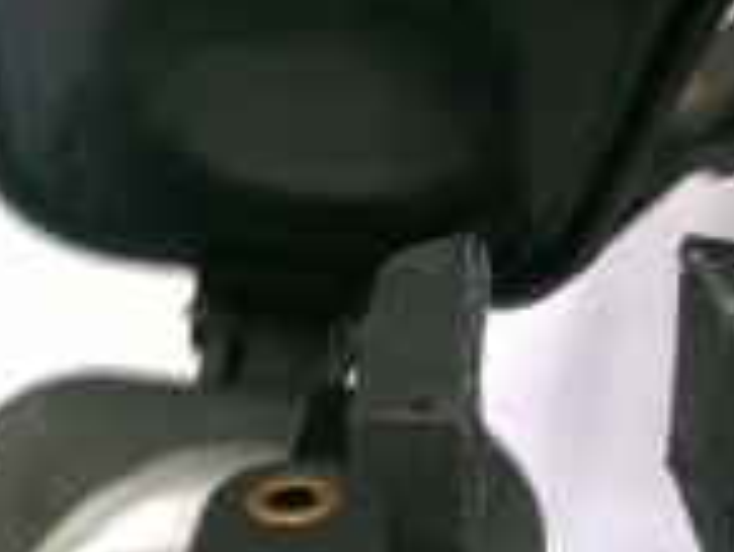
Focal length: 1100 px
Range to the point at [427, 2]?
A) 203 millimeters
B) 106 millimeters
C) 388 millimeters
B)
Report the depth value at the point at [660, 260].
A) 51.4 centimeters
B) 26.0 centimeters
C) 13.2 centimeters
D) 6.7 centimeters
B)
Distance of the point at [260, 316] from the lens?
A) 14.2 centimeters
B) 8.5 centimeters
A)
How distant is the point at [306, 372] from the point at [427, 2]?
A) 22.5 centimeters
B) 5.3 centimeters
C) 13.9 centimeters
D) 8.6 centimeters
B)
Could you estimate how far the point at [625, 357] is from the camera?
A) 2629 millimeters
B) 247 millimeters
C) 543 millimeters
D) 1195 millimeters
B)
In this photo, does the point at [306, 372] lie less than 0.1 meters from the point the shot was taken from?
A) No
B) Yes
A)
